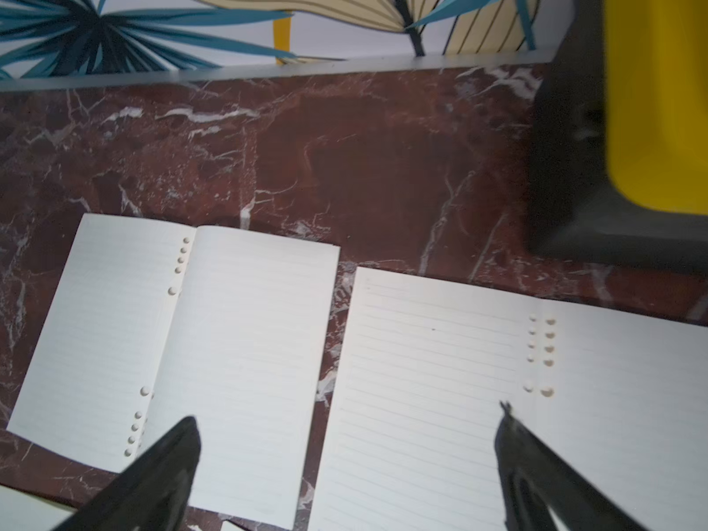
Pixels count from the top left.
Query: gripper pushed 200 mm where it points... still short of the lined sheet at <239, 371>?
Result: no
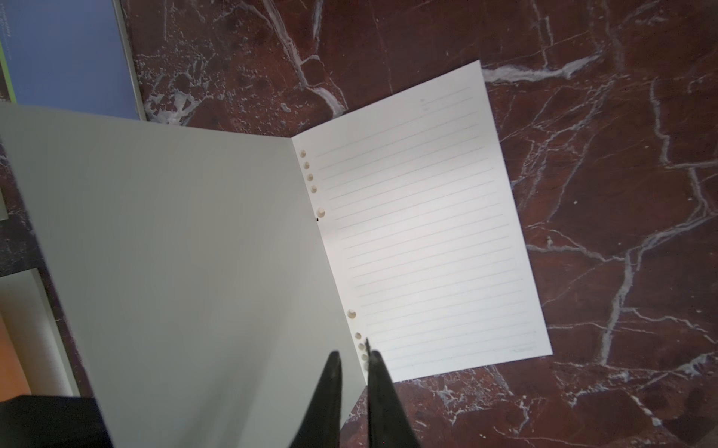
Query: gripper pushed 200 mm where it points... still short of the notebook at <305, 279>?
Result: no
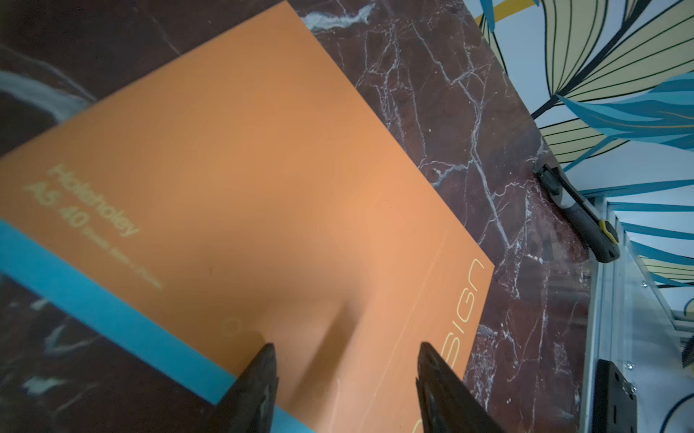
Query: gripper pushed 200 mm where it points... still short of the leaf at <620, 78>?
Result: yes
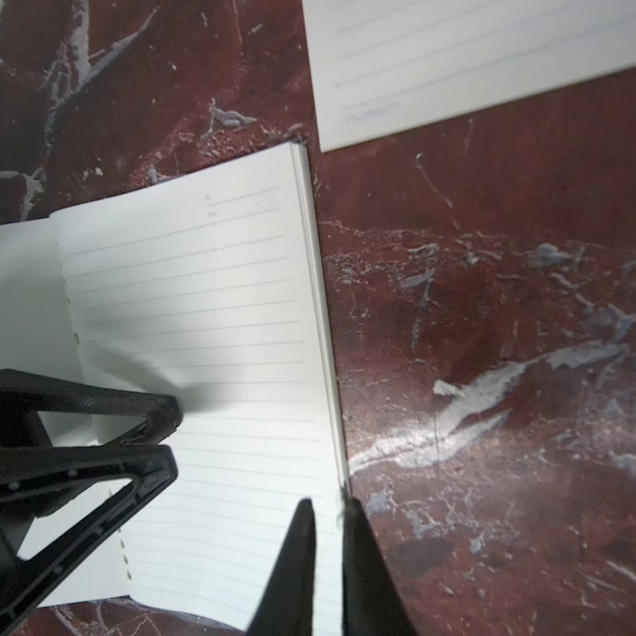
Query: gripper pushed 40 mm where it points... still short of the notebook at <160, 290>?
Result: yes
